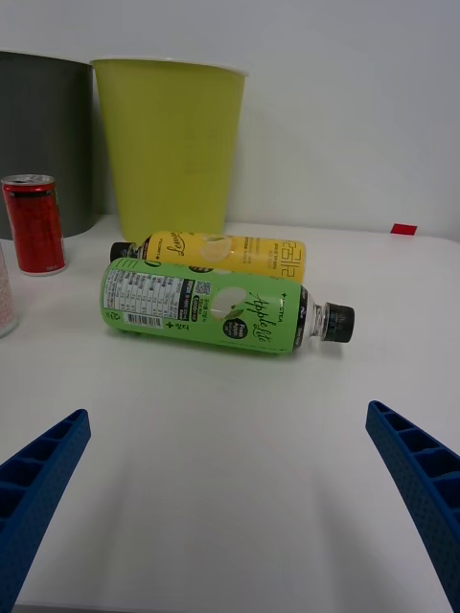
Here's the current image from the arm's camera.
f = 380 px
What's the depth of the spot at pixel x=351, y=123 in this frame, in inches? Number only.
23.9
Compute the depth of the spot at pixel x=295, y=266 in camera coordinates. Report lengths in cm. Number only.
37.6
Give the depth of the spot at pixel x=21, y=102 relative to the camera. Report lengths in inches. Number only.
17.4
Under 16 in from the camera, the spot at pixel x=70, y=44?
No
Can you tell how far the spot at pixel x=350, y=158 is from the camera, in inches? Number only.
24.9
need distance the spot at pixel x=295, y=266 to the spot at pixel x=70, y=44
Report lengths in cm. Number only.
50.7
